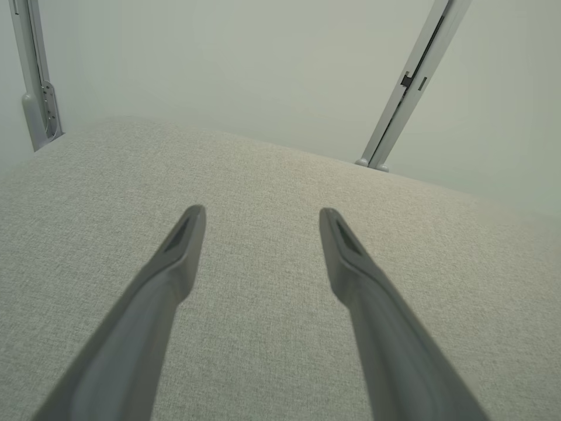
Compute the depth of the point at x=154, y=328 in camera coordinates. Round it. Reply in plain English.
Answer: The distance from the camera to the point at x=154, y=328 comes out to 6 centimeters.
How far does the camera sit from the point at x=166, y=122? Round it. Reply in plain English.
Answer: From the lens, the point at x=166, y=122 is about 48 centimeters away.
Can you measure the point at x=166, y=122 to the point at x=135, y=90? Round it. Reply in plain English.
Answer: As the crow flies, the point at x=166, y=122 to the point at x=135, y=90 is 41 centimeters.
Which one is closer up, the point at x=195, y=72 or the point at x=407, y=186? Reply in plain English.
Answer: When the point at x=195, y=72 and the point at x=407, y=186 are compared by distance to the camera, the closer is the point at x=407, y=186.
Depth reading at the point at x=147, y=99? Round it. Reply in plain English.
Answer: The image puts the point at x=147, y=99 at a depth of 79 centimeters.
